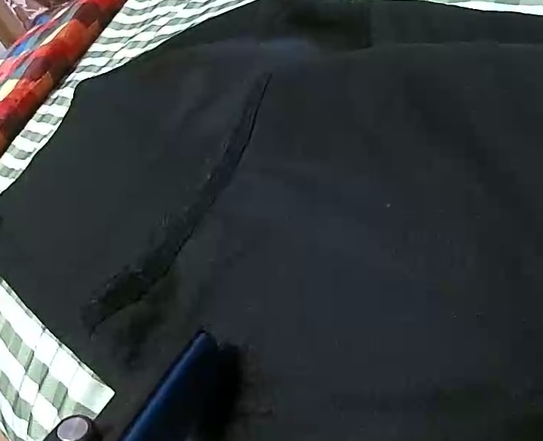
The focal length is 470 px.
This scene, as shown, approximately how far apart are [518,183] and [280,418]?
0.313 ft

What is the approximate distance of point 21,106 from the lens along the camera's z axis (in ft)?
1.819

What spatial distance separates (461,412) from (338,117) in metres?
0.109

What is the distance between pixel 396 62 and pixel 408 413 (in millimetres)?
118

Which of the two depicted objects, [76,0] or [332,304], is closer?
[332,304]

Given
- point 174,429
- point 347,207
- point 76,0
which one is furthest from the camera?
point 76,0

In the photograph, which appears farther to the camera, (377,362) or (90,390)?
(90,390)

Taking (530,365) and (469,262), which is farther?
(469,262)

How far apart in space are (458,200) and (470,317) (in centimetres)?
3.6

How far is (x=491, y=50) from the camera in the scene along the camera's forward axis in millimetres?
136

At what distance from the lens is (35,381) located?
0.765 ft

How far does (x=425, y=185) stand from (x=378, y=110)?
0.115 feet

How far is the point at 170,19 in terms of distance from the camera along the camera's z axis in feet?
1.639

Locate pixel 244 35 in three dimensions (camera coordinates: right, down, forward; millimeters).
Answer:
(-20, -109, 263)

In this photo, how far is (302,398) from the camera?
4.80 inches

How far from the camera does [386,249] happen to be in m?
0.134

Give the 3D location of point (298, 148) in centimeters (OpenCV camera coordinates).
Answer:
(1.0, -2.7, 17.3)

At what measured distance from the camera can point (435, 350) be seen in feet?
0.367

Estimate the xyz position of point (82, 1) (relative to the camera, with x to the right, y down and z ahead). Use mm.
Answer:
(-310, -318, 613)

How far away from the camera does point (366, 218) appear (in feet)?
0.469

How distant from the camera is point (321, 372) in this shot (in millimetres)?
124

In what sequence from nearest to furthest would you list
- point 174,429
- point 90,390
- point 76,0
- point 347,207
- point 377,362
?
point 174,429 < point 377,362 < point 347,207 < point 90,390 < point 76,0

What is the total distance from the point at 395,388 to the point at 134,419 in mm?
66
